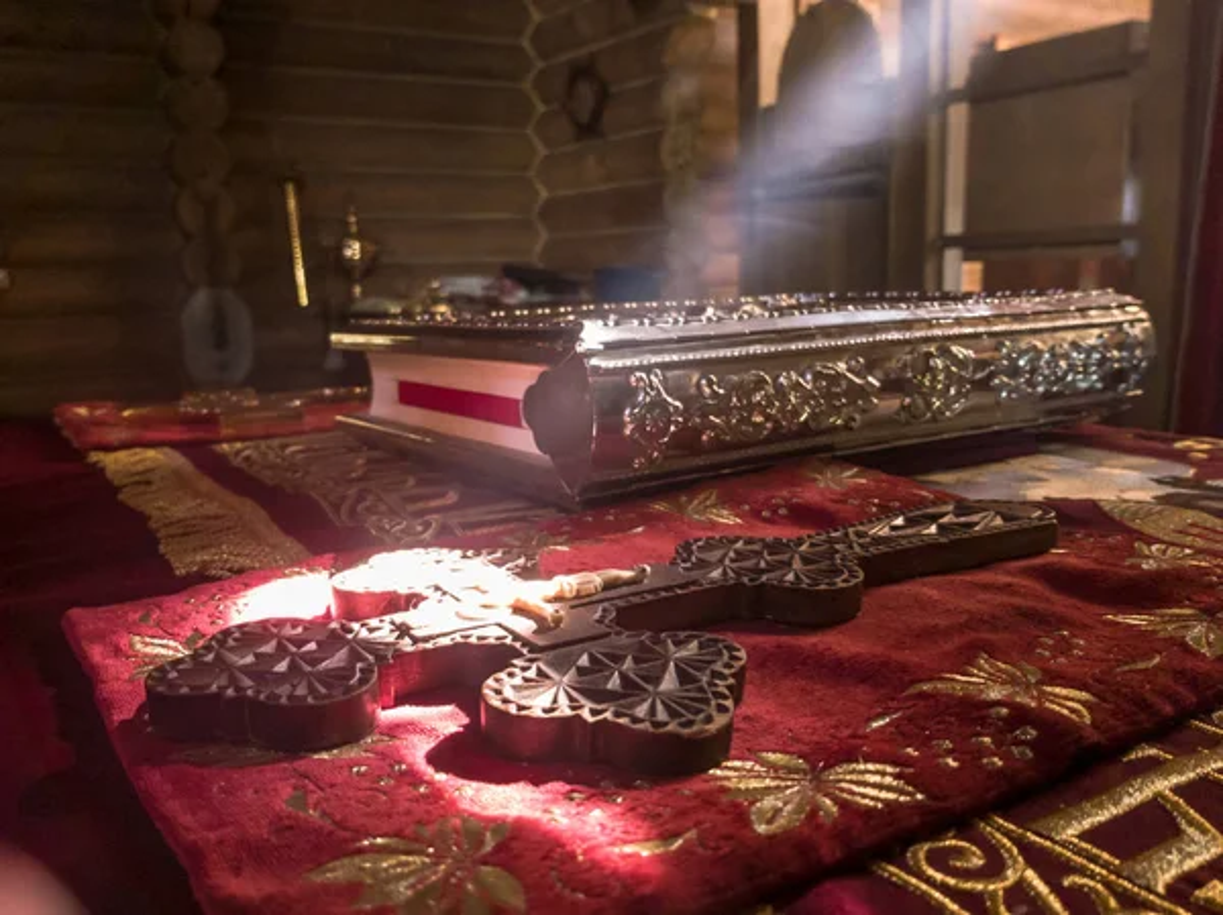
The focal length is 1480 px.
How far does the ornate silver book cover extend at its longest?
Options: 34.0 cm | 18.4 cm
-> 34.0 cm
